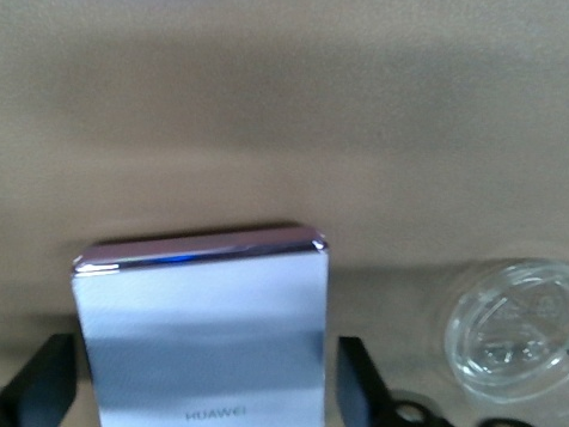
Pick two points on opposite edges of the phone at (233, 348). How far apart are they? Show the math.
Real size ≈ 7.4 cm
Endpoints: (90, 362), (323, 340)
Size in the image = sqrt((323 - 90)^2 + (362 - 340)^2) = 234 px
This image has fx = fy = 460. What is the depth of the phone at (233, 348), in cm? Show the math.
Depth = focal length * real size / size in the image = 460 * 7.4 / 234 = 14.5 cm
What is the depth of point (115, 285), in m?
0.135
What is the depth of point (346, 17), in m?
0.135
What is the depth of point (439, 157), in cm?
15.3
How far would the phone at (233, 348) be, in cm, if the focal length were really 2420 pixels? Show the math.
Depth = focal length * real size / size in the image = 2420 * 7.4 / 234 = 76.5 cm
